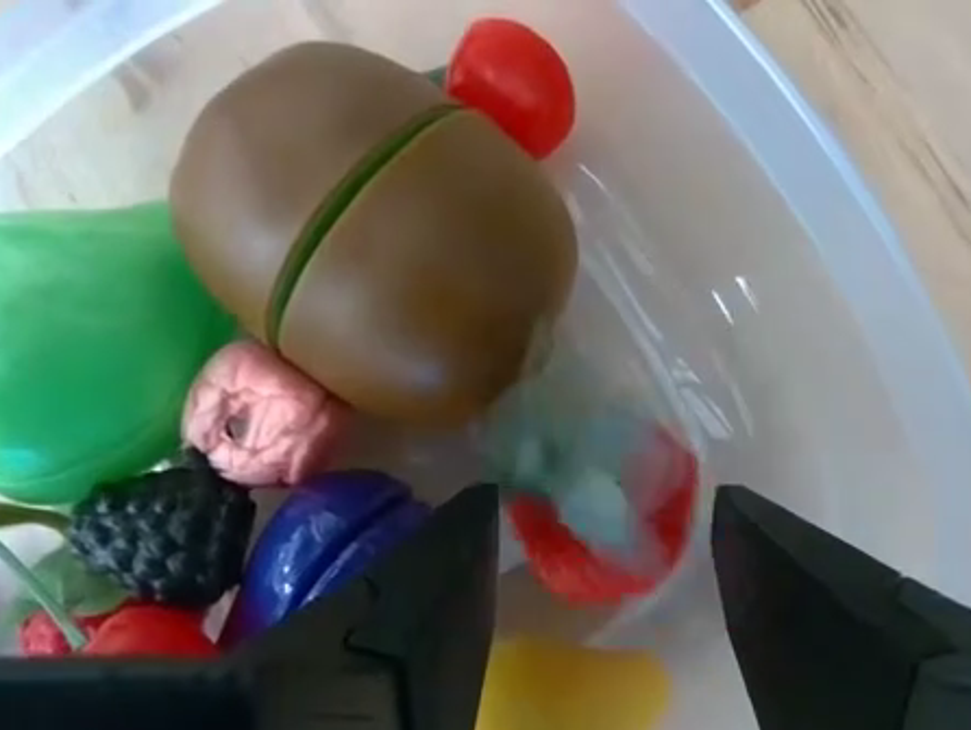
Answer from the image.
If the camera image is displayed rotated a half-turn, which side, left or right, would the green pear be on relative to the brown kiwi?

right

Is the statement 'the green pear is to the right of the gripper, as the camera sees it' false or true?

false

